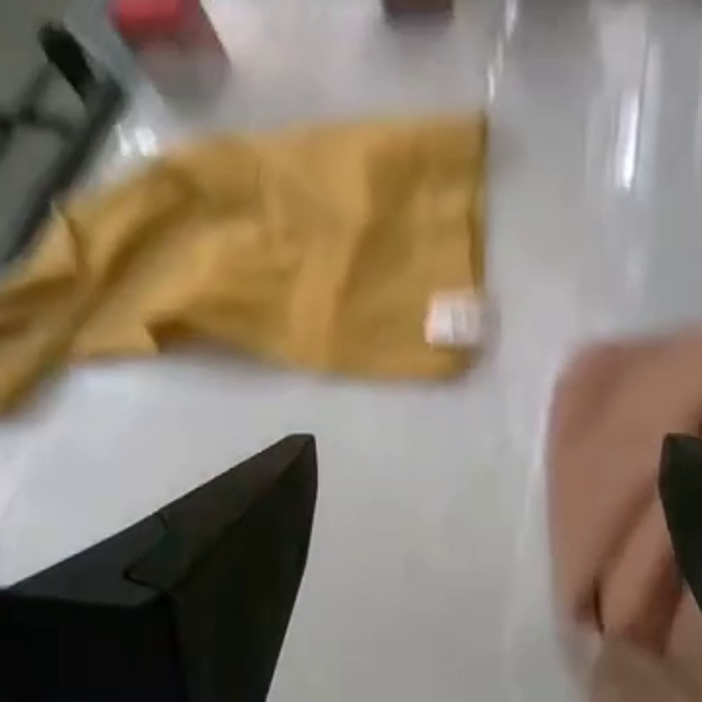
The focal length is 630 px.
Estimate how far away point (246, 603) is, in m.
0.07
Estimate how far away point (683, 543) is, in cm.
9.7
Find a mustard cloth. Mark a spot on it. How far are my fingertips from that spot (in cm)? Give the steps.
Where the fingertips would meet: pixel (495, 467), depth ≈ 11.0 cm
Mustard cloth: pixel (279, 244), depth ≈ 47.1 cm
Forward = object depth − fingertip depth = 47.1 − 11.0 = 36.1 cm
Right of the fingertips ≈ -12.7 cm
Down from the fingertips ≈ -10.3 cm
Total distance = √(forward² + right² + down²) = √(36.1² + (-12.7)² + (-10.3)²) = 39.6 cm
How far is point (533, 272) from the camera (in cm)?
43.8
